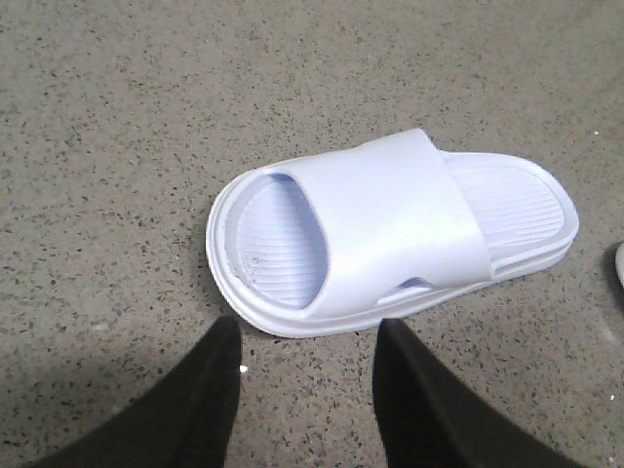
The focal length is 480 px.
Prompt: Checking: how far is the point at (x=572, y=281) from my camera right now? (Unit: inches)
Response: 12.5

Prompt: Quick one: depth of the point at (x=6, y=176)? (Unit: inches)
Response: 8.9

Prompt: Find the distance between the point at (x=282, y=88) and the camera. (Unit: inches)
Response: 12.6

Prompt: What's the spatial distance between the point at (x=572, y=281) and the point at (x=282, y=118)? (Unit: inches)
Response: 8.5

Prompt: quick q: the point at (x=457, y=350) farther from cam than the point at (x=282, y=118)?
Response: no

Prompt: what is distance of the point at (x=75, y=171) to the camera
(Unit: inches)
Response: 9.4

Prompt: What distance is the point at (x=173, y=41) from the camera at? (Unit: inches)
Response: 12.1

